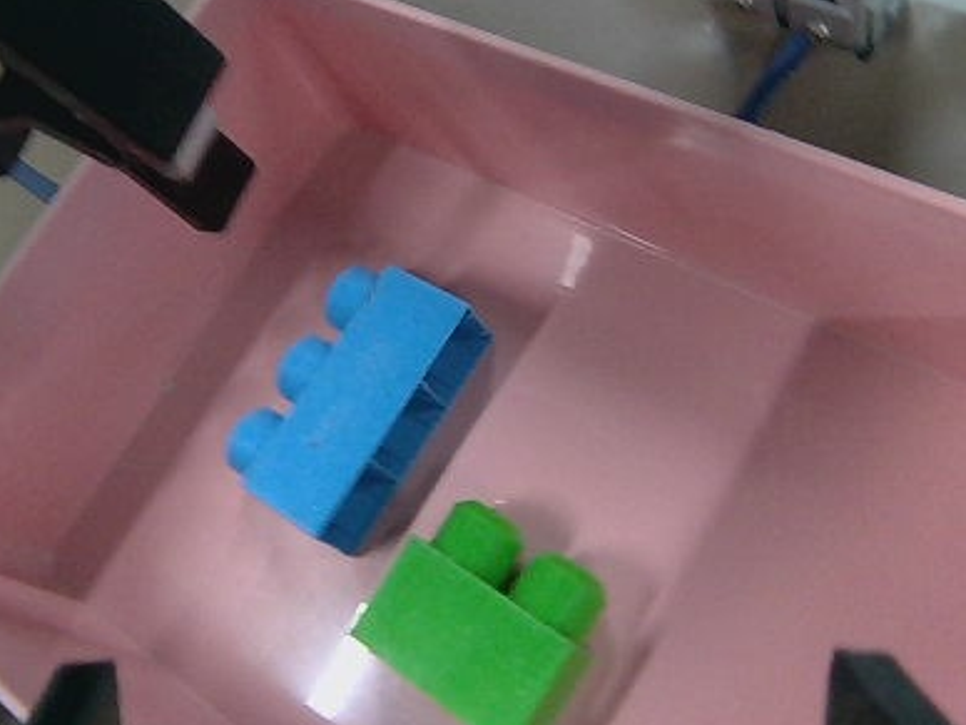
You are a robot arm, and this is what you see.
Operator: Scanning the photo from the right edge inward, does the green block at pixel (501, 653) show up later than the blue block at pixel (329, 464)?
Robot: No
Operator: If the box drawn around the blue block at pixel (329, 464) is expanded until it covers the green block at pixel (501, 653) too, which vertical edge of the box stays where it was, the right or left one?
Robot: Left
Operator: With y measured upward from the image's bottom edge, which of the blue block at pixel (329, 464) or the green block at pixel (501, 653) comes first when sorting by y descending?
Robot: The blue block
